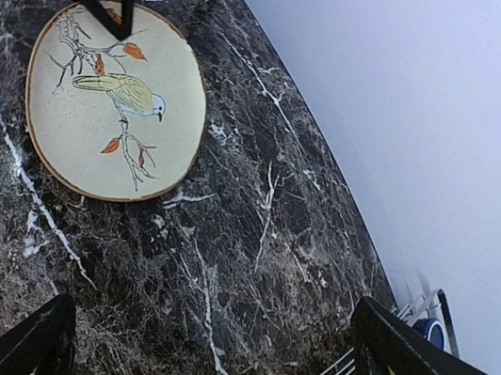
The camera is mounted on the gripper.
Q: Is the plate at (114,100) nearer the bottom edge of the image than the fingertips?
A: No.
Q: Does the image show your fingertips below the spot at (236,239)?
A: Yes.
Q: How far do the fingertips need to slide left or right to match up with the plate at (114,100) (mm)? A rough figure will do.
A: I'd say 95 mm to the left.
